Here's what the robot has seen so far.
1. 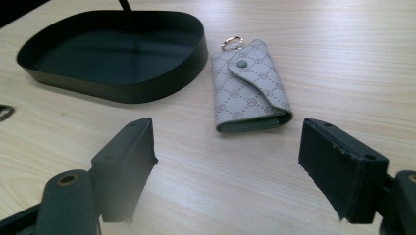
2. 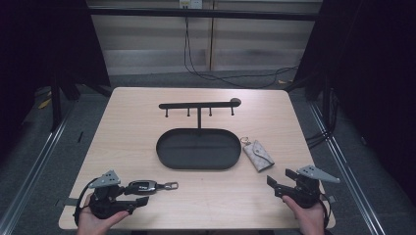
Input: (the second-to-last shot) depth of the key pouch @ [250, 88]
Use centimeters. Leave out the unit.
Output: 19.2
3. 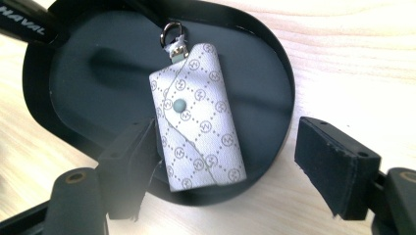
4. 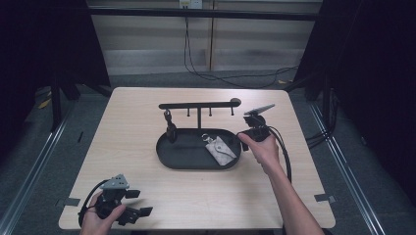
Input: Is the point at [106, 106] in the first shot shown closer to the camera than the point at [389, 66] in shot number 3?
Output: no
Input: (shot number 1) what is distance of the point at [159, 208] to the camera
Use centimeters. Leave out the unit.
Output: 16.0
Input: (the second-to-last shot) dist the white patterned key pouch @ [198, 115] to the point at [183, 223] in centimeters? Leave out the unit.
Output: 9.6
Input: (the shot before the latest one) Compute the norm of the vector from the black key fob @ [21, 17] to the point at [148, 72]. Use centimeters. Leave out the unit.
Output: 11.1
